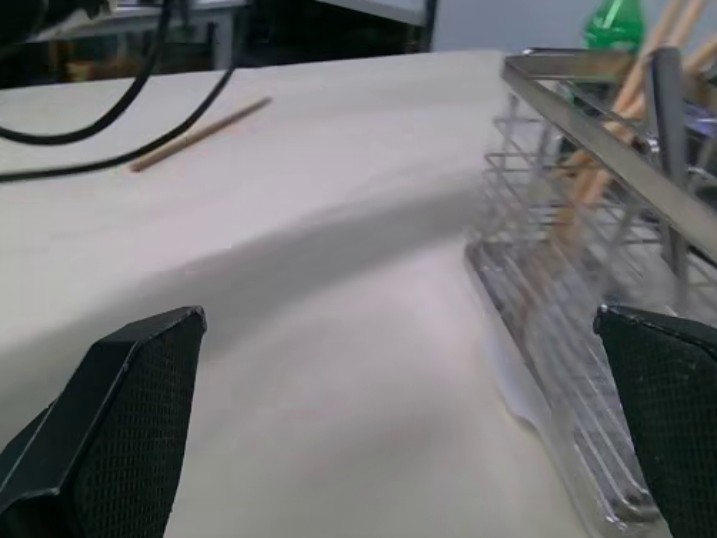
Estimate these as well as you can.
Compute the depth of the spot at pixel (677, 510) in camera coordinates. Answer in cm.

Approx. 8.0 cm

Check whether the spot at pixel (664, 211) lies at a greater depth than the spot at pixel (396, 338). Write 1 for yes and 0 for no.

0

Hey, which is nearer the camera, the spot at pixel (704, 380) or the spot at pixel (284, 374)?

The spot at pixel (704, 380)

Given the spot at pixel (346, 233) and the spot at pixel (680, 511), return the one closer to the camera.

The spot at pixel (680, 511)

